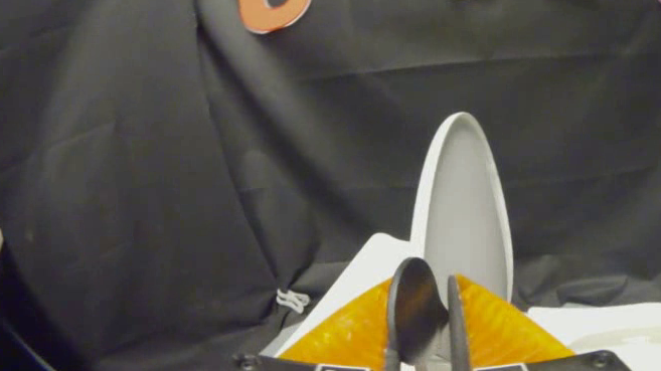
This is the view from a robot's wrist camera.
### Give me the direct distance from the point at (x=172, y=130) to the point at (x=179, y=242). I need it in m. Return JSON.
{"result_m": 0.487}

### How far is the point at (x=333, y=168) away from the point at (x=559, y=148)? I need it in m. Return JSON.
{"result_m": 0.711}

### How far is the point at (x=559, y=148) from me, looking through this camera? I need it in m. Return JSON.
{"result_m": 0.712}

### depth of the point at (x=650, y=276)
I need it in m. Return JSON.
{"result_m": 0.675}

